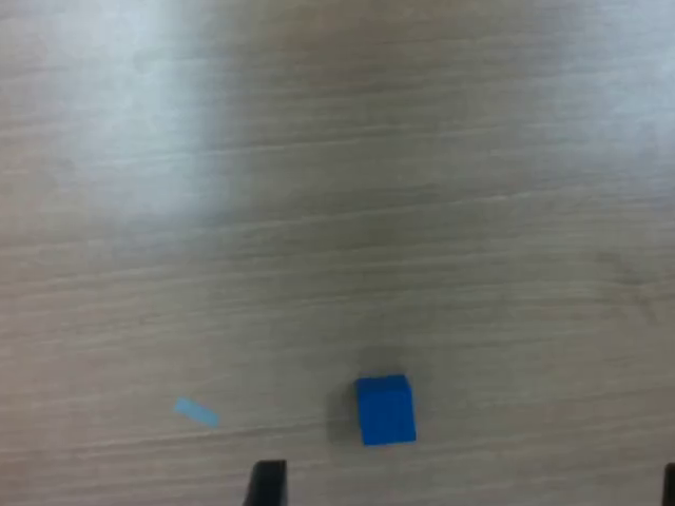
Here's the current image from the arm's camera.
The depth at the spot at pixel [354, 348] is 326 mm.
Along the camera's viewing axis, the spot at pixel [567, 233] is 323 mm out.
The spot at pixel [64, 128] lies at a distance from the spot at pixel [420, 160] of about 173 mm.
The camera's distance to the spot at pixel [420, 160] comes out to 319 mm.
The range from the camera to the spot at pixel [456, 352] is 327 mm.
The distance between the lens and the spot at pixel [323, 150] is 317 mm.
The depth of the spot at pixel [64, 128] is 314 mm.
